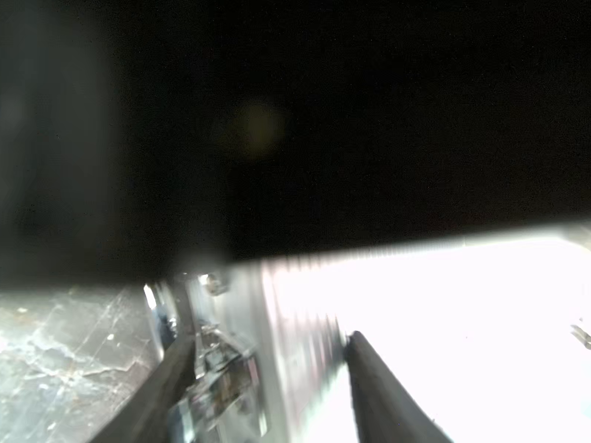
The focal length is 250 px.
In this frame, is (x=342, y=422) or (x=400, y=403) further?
(x=342, y=422)

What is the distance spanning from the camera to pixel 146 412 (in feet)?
0.203

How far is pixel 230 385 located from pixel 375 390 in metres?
0.045

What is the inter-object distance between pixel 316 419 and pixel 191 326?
0.053m

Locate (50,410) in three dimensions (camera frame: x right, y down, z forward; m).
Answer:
(-0.087, 0.063, 0.080)

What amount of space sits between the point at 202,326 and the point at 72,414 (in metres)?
0.057

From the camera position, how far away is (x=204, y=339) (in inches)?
3.56

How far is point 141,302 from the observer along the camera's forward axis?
0.101m

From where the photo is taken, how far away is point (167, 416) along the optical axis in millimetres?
76

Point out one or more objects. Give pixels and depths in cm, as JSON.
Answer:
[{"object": "metal latch", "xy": [222, 368], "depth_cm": 8.3}]

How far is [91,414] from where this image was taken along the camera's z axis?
0.089 m

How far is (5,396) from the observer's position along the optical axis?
72 millimetres

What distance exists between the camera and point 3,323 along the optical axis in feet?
0.234

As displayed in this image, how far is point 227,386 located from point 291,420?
23 mm

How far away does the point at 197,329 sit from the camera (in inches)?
3.64

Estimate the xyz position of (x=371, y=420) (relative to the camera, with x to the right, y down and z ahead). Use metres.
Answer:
(0.019, 0.047, 0.067)
